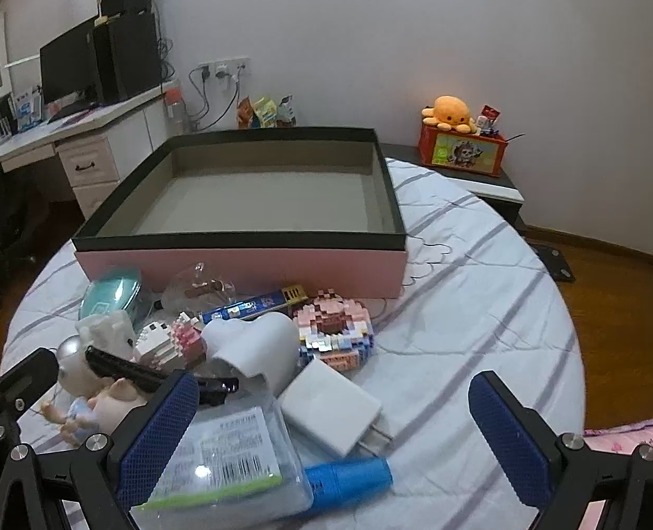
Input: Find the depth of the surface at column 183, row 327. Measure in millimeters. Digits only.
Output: 189
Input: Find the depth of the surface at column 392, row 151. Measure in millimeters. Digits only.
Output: 1274
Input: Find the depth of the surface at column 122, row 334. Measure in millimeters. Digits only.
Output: 178
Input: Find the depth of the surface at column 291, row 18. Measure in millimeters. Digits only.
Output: 1024
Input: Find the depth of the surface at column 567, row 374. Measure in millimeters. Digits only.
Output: 187
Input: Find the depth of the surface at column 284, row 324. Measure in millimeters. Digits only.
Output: 184
